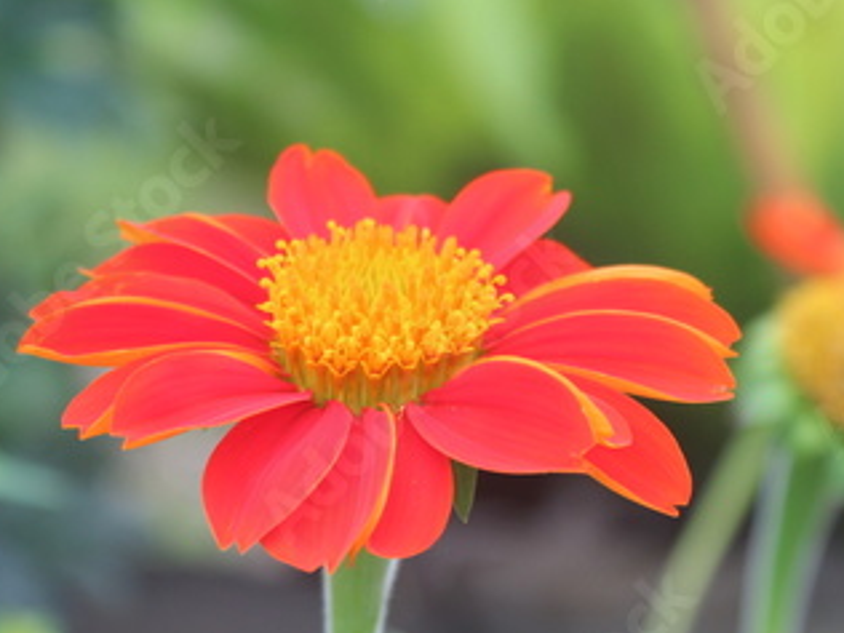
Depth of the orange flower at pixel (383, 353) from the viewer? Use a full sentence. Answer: Looking through the camera, the orange flower at pixel (383, 353) is about 23.5cm away.
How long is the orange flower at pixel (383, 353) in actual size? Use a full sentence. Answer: Based on the photo, the length of the orange flower at pixel (383, 353) is estimated at 7.0cm.
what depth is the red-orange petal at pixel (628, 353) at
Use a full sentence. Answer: The camera is separated from the red-orange petal at pixel (628, 353) by 23.6cm.
